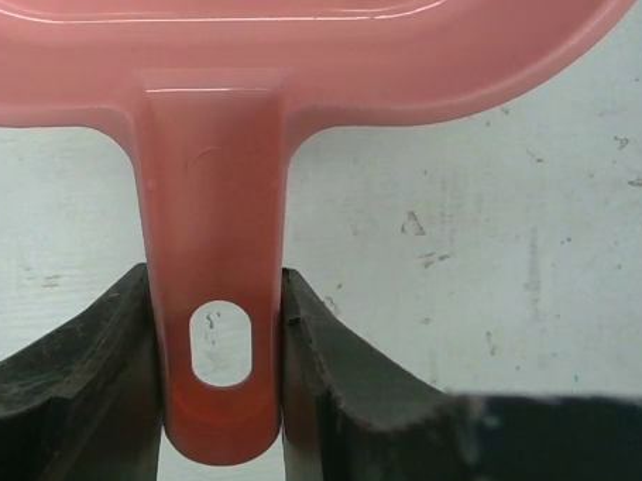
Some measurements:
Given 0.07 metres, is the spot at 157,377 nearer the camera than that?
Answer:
no
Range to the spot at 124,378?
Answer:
It's about 8.5 centimetres away.
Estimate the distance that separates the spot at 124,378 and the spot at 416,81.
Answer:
About 6.7 centimetres, straight-line.
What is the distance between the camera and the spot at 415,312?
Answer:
Its depth is about 33.4 centimetres.
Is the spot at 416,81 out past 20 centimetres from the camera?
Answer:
no
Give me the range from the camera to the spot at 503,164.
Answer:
It's 32.6 centimetres away.
